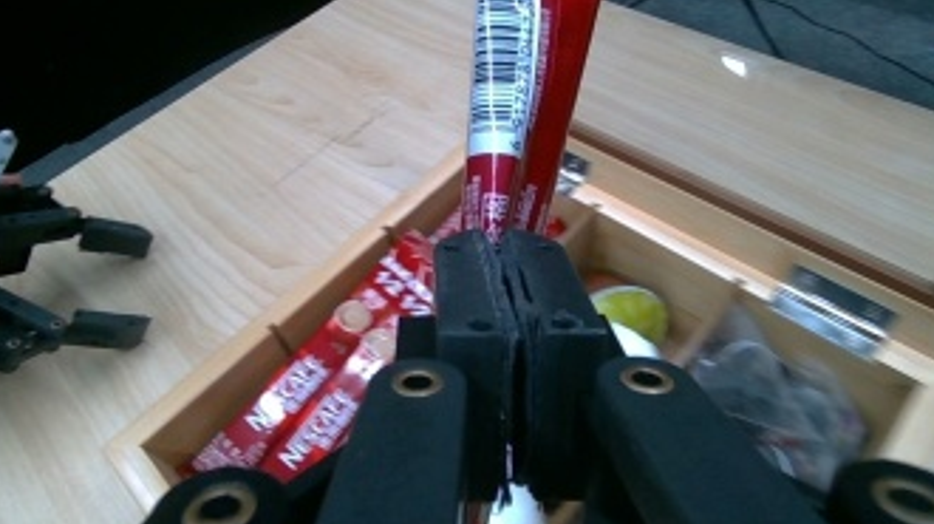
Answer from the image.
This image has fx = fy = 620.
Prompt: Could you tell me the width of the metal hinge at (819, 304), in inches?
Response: 0.8 inches

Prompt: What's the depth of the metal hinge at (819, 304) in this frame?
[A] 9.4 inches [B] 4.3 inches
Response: A

